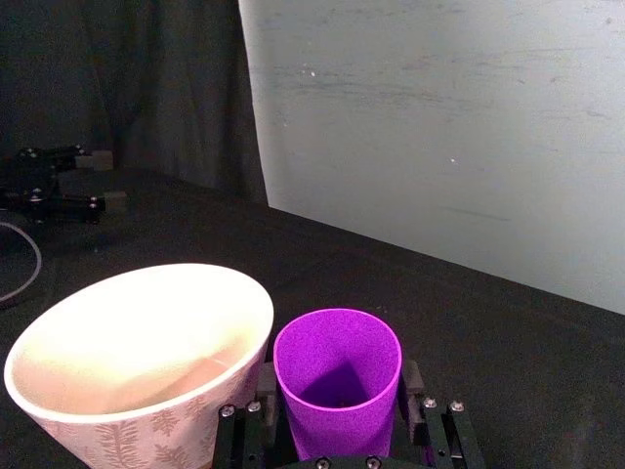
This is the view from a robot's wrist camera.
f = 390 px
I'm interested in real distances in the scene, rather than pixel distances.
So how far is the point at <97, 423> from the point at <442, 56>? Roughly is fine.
I'd say 68 cm.
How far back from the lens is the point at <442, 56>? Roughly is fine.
63 cm from the camera.
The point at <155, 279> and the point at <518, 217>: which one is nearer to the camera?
The closer one is the point at <155, 279>.
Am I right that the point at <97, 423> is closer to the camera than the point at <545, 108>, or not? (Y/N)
Y
